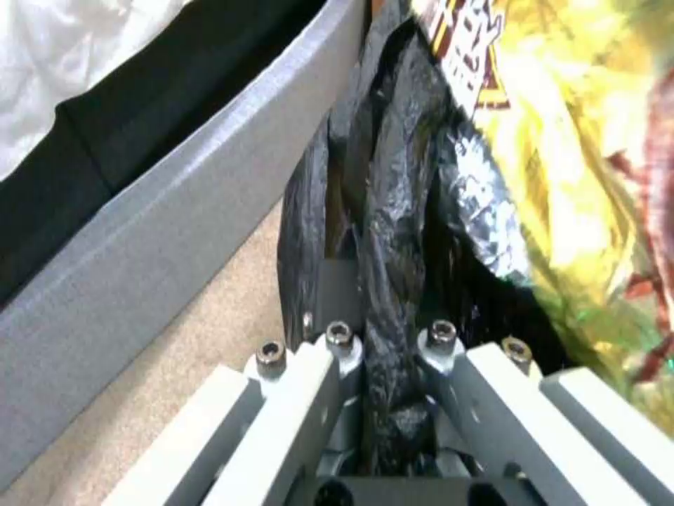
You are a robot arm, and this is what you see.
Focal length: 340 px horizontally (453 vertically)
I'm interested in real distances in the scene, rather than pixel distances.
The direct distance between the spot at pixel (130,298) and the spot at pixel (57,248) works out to 4.1 inches.
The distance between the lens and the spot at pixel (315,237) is 5.2 inches.
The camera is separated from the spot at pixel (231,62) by 21.3 inches.
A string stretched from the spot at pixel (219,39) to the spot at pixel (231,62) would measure 1.3 inches.
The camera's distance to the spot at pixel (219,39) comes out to 20.2 inches.
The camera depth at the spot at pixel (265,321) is 21.9 inches.
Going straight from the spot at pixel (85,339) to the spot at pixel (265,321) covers 9.6 inches.
